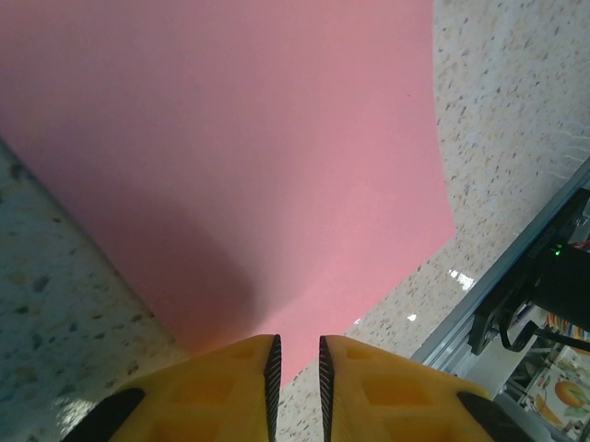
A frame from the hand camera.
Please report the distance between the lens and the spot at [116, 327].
The distance from the camera to the spot at [116, 327] is 2.8 inches.
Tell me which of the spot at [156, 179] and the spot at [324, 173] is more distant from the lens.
Given the spot at [156, 179] and the spot at [324, 173], the farther one from the lens is the spot at [324, 173].
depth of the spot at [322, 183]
The range from the camera to the spot at [322, 183] is 3.7 inches.
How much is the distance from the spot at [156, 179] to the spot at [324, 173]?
Going straight from the spot at [156, 179] to the spot at [324, 173] covers 1.7 inches.
